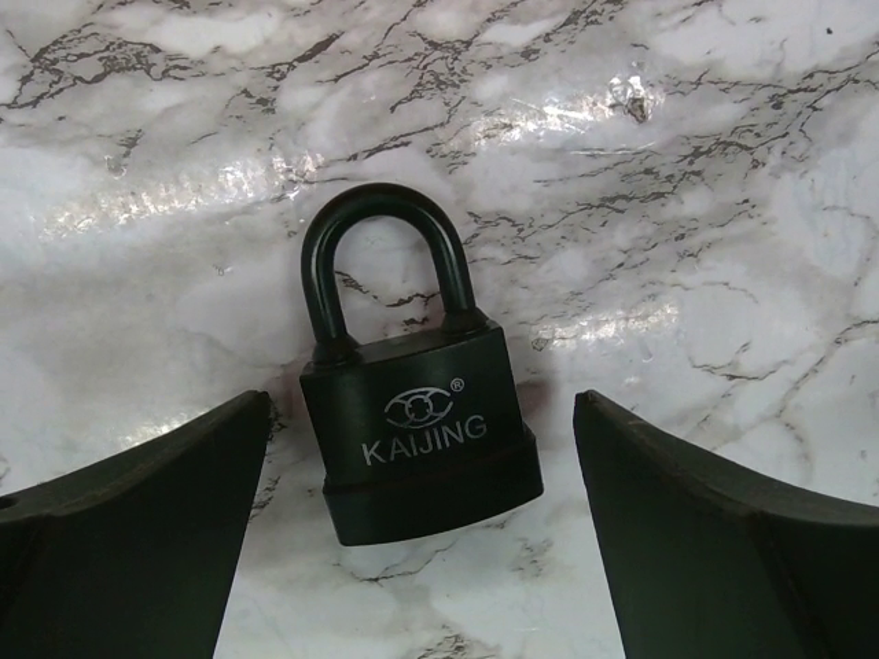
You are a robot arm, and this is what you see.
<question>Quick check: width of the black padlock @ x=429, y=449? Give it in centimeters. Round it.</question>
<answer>5</answer>
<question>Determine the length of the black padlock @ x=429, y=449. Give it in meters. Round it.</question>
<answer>0.09</answer>
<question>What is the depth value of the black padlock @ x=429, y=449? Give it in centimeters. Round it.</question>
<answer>13</answer>
